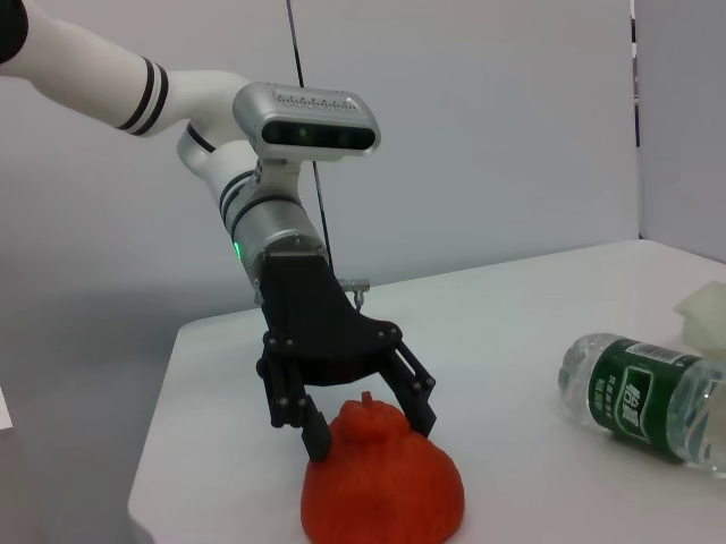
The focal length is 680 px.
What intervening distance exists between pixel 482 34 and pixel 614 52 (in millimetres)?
164

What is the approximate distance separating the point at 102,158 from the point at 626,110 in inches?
24.70

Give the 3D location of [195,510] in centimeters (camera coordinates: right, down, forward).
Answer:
(-10.7, 14.6, 42.5)

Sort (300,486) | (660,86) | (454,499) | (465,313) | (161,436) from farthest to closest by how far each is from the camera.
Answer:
1. (660,86)
2. (465,313)
3. (161,436)
4. (300,486)
5. (454,499)

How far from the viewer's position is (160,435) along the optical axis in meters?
0.530

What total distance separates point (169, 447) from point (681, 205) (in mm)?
627

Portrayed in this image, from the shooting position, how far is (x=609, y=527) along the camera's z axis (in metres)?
0.359

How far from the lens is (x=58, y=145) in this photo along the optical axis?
770 millimetres

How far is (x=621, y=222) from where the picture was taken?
2.938ft

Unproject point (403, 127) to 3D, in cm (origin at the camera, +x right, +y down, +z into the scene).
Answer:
(4.0, -17.8, 83.4)

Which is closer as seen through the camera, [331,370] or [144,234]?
[331,370]

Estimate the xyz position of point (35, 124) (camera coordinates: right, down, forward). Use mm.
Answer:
(-367, -165, 761)

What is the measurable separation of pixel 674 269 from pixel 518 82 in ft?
0.931

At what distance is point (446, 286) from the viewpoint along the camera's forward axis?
81.0cm

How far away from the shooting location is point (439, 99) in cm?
82.9

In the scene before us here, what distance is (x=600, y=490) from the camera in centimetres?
39.1

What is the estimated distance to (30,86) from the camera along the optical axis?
74.9 cm

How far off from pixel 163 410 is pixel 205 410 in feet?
0.130

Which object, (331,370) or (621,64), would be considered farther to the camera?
(621,64)

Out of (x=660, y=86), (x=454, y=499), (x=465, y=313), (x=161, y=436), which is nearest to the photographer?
(x=454, y=499)

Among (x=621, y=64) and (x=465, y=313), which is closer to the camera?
(x=465, y=313)

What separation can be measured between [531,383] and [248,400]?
22.9 centimetres

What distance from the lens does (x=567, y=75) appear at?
838 mm
